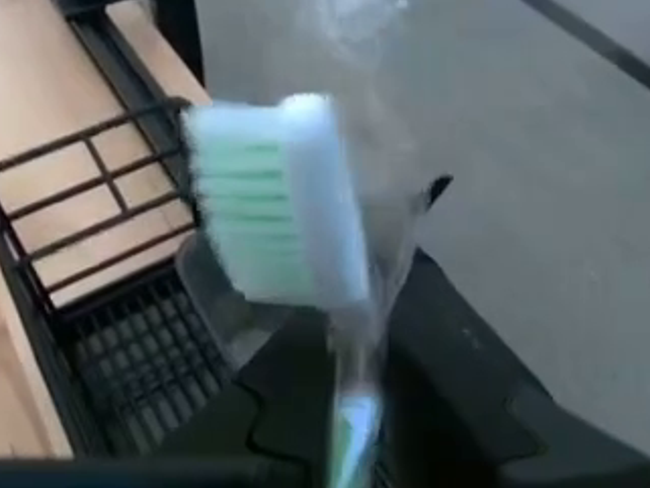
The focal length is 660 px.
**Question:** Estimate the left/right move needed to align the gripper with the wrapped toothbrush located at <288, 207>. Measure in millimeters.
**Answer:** left: 11 millimeters

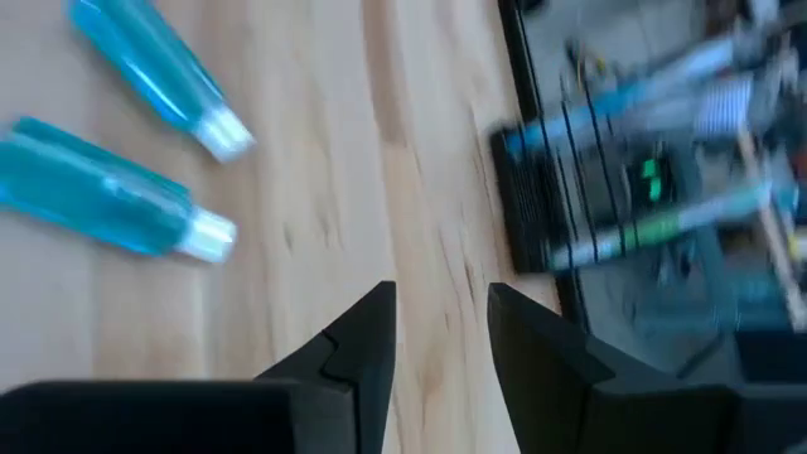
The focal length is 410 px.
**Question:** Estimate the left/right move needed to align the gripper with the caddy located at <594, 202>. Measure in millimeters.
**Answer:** right: 173 millimeters

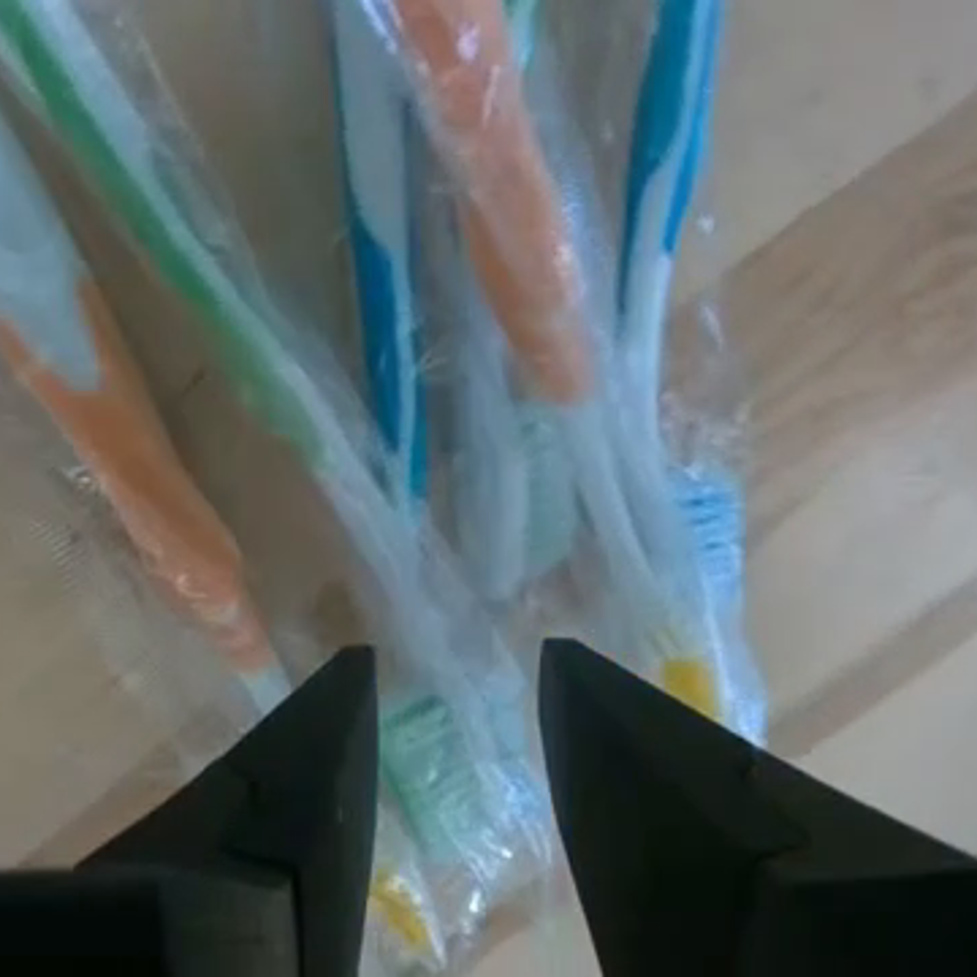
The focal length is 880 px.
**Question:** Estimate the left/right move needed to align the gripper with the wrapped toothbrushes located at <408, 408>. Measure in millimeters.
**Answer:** left: 7 millimeters

